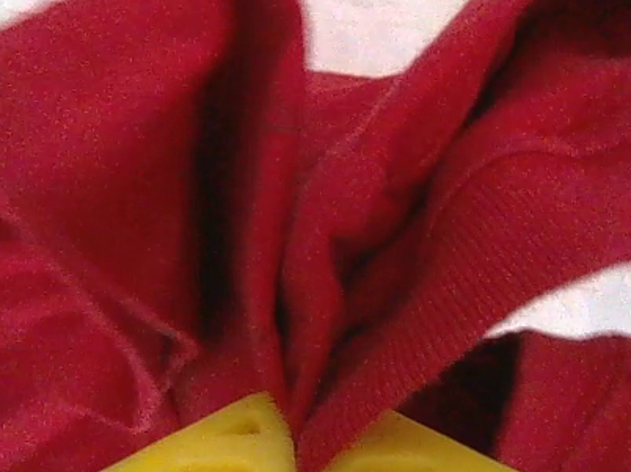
Find the distance between pixel (5, 433) and the camera. (in inches) Just the number.
Answer:
9.6
How far are pixel (308, 430) and pixel (5, 433) from each other in inches? Just the number.
Answer:
8.5
which one is more distant pixel (35, 461) or pixel (311, 261)
Answer:
pixel (35, 461)
Distance from camera to pixel (308, 430): does it exceed 7 inches?
Answer:
no
